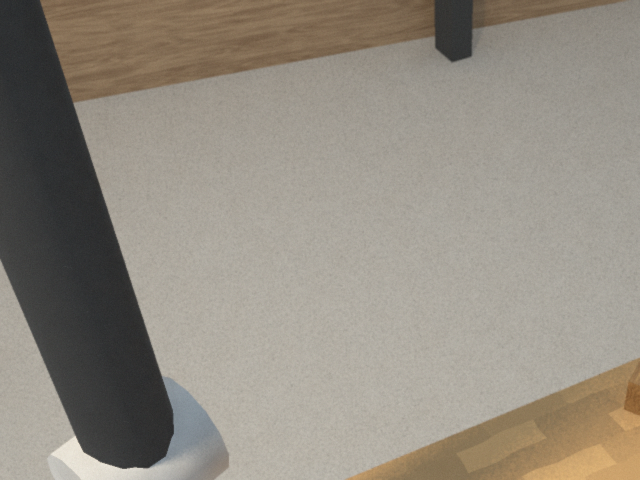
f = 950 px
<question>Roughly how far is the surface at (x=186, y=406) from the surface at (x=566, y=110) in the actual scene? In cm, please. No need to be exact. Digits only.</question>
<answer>229</answer>
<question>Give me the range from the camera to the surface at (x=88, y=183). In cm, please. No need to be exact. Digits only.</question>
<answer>37</answer>
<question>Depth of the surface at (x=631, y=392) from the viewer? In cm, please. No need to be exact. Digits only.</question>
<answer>68</answer>
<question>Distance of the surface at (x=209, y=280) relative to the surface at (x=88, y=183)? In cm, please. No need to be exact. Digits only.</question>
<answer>182</answer>
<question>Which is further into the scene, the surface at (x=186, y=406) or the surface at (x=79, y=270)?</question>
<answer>surface at (x=186, y=406)</answer>
